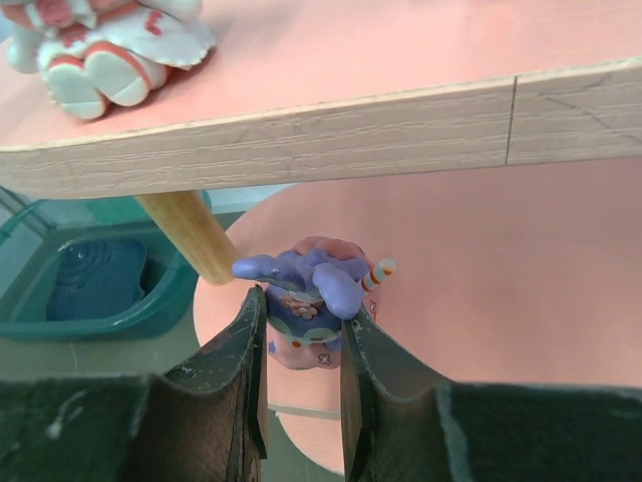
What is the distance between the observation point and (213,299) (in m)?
0.260

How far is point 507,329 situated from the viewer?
197 millimetres

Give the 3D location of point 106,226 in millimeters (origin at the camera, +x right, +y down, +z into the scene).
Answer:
(-361, -30, 658)

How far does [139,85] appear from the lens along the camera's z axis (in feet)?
0.258

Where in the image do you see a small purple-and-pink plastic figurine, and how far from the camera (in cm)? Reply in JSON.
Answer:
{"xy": [307, 286], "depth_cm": 12.5}

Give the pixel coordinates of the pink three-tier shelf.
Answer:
(331, 60)

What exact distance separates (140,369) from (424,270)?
397 mm

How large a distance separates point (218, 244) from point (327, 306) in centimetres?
15.0

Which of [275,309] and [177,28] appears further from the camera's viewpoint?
[275,309]

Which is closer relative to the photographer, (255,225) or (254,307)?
(254,307)

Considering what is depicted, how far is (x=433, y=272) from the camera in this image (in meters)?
0.230

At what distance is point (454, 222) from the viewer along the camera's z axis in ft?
0.822

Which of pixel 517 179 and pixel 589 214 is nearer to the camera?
pixel 589 214

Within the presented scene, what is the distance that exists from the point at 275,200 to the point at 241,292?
87mm

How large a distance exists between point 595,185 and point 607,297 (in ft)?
0.274

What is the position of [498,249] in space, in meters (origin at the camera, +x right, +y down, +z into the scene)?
(0.104, 0.003, 0.229)

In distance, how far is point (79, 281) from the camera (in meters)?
0.575

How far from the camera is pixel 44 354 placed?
533 mm

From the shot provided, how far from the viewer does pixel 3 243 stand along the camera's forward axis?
0.607 metres
